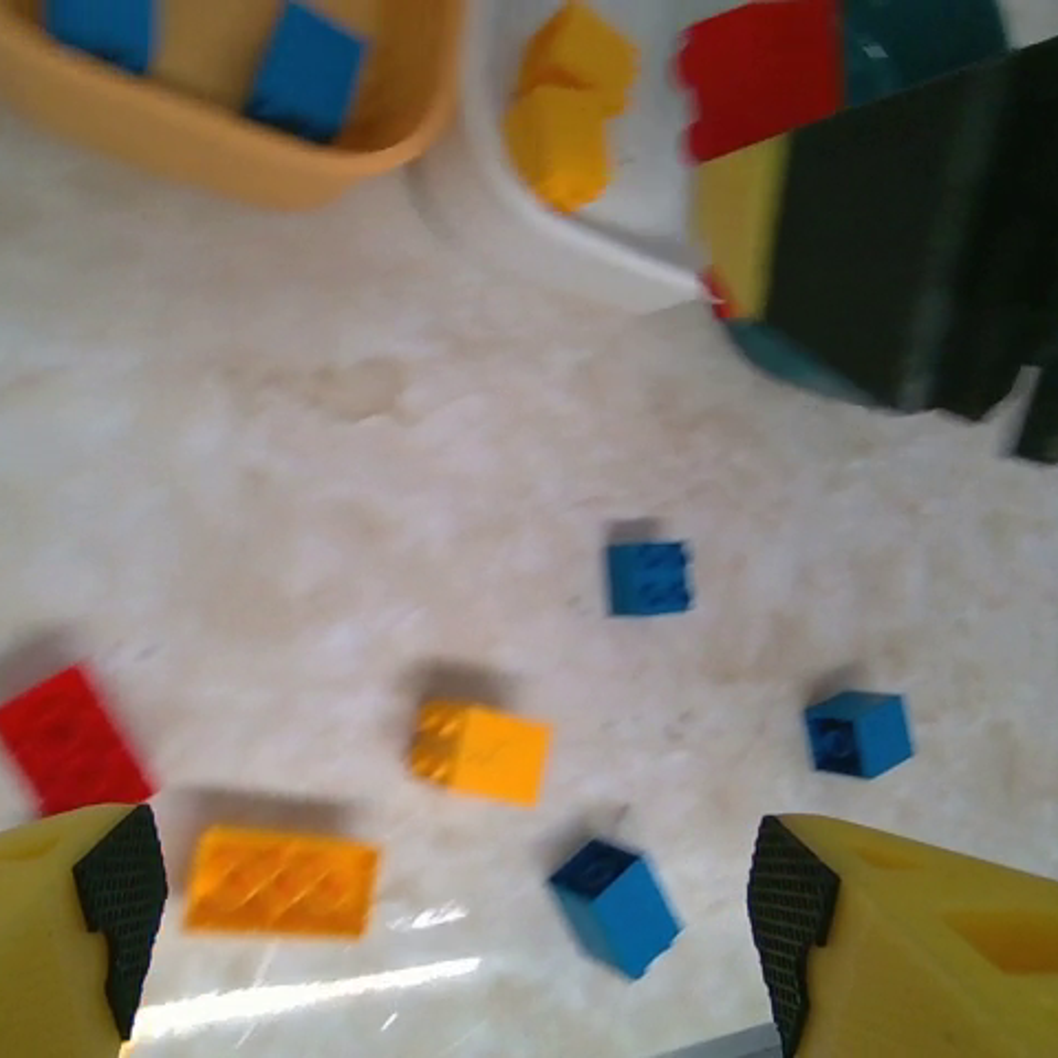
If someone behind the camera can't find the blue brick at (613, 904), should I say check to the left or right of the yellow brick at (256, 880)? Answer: Right
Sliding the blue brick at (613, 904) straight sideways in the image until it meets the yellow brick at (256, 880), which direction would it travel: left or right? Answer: Left
